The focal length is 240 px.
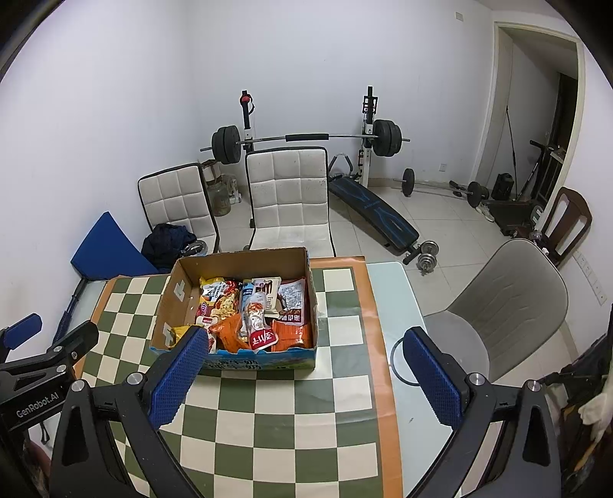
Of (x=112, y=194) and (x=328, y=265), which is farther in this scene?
(x=112, y=194)

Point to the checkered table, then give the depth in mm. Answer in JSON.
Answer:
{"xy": [345, 387], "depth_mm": 428}

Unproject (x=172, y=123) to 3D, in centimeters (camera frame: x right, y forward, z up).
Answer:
(-94.5, 130.5, 98.9)

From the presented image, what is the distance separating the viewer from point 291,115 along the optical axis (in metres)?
1.856

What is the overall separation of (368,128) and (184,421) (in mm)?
2137

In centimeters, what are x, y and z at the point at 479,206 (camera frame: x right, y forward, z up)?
(206.7, 212.2, 63.1)

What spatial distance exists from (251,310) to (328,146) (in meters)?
2.013

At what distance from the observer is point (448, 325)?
0.785 metres

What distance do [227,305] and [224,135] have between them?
1.561 meters

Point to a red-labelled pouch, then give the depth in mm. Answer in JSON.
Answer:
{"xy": [259, 322], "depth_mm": 487}

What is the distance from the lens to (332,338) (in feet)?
1.673

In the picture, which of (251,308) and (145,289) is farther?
(145,289)

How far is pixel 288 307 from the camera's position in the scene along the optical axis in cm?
52.6

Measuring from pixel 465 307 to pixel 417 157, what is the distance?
80.12 inches

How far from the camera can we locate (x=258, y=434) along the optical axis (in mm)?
365

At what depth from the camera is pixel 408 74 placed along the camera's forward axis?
5.008 feet

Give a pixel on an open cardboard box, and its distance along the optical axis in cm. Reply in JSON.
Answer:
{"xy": [184, 280], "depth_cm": 57.2}

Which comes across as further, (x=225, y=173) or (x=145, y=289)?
(x=225, y=173)

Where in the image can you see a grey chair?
[506, 291]

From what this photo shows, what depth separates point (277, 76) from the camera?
1.565 m

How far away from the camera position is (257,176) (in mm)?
1102
